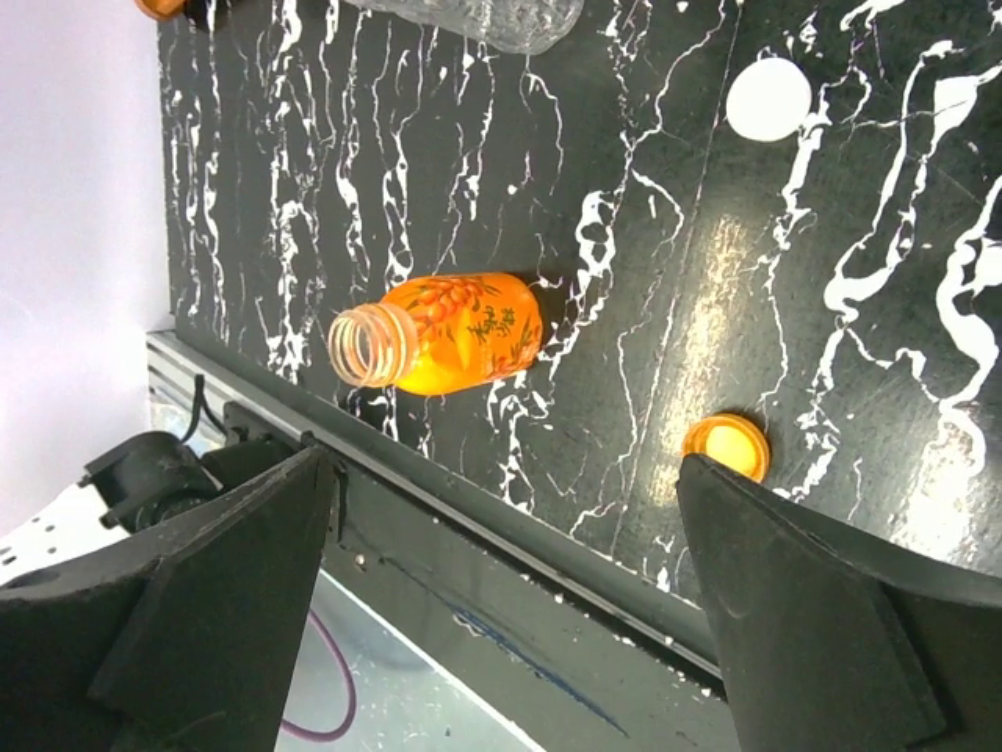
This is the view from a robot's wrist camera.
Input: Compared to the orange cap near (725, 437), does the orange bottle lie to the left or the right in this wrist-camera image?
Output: Left
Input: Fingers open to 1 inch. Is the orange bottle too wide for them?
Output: Yep
